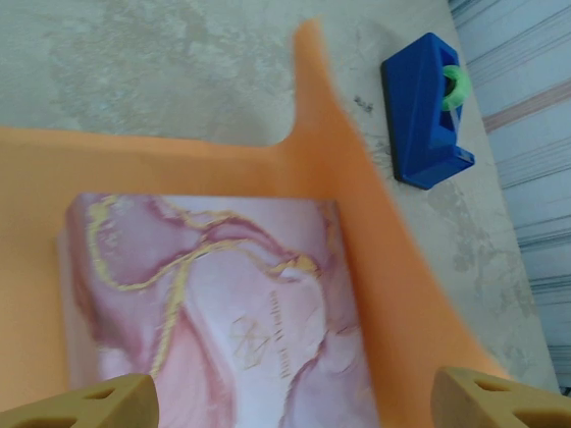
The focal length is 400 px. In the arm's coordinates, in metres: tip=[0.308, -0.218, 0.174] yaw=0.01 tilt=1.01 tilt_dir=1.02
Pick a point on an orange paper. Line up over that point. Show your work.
Orange paper: at (24, 173)
Where the gripper would land: (97, 382)
Offset right in the picture ~ -0.054 m
Offset up in the picture ~ 0.104 m
Picture right, in the arm's axes = (cos(yaw), sin(yaw)) = (cos(0.01), sin(0.01)) = (1.000, 0.010)
Picture up, in the arm's axes = (-sin(yaw), cos(yaw)) = (-0.010, 1.000)
Move = offset right * picture right + offset up * picture up = -0.054 * (1.000, 0.010) + 0.104 * (-0.010, 1.000) = (-0.055, 0.103) m
Goal = tip + move = (0.308, -0.218) + (-0.055, 0.103) = (0.253, -0.115) m
Length of the move = sqrt((-0.055)**2 + 0.103**2) = 0.117 m
Already lined up (within 0.02 m)? 0.117 >= 0.02, so no
